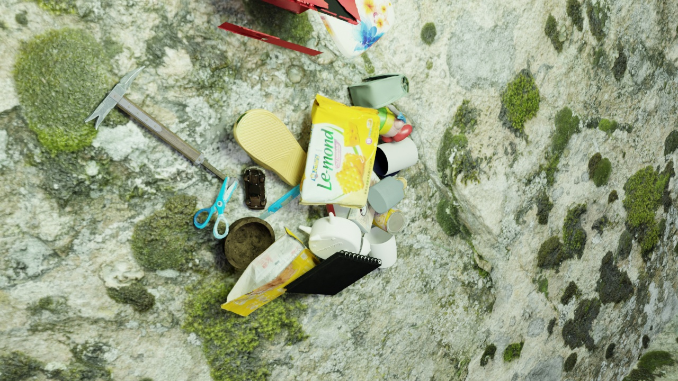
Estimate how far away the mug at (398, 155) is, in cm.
126.5
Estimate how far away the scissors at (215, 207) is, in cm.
103.9
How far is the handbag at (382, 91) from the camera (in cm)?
115.0
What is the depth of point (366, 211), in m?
1.212
